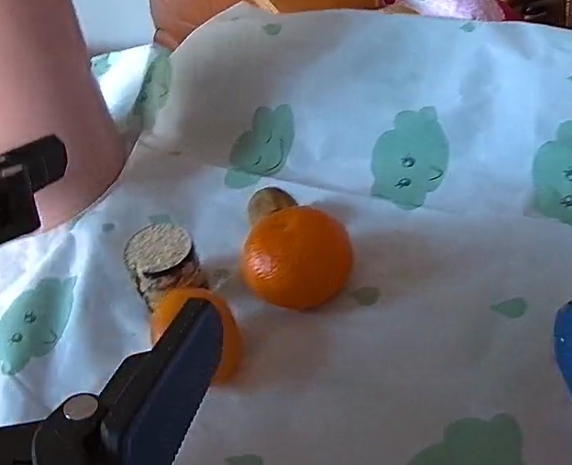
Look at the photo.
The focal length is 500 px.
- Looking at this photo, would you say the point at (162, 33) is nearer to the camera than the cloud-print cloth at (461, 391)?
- no
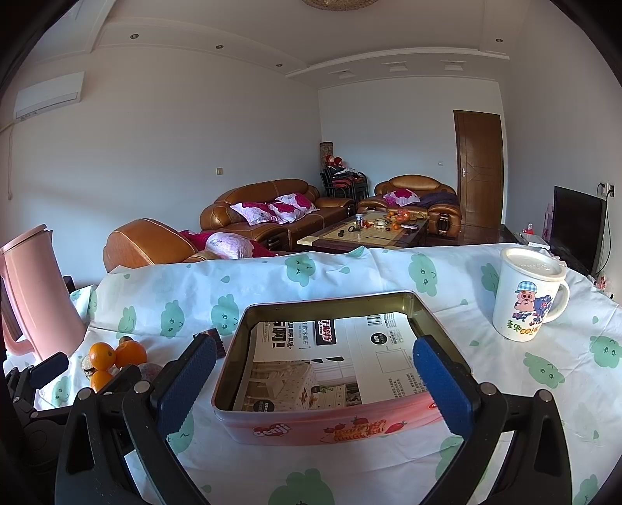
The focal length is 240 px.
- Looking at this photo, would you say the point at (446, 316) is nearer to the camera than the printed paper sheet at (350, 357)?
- no
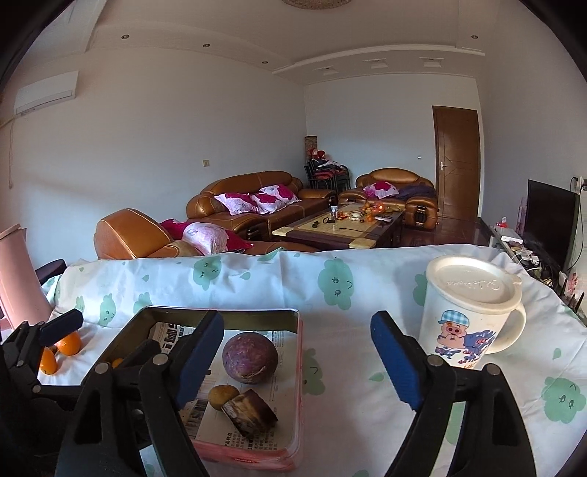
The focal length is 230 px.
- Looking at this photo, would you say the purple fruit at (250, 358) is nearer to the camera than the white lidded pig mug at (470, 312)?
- no
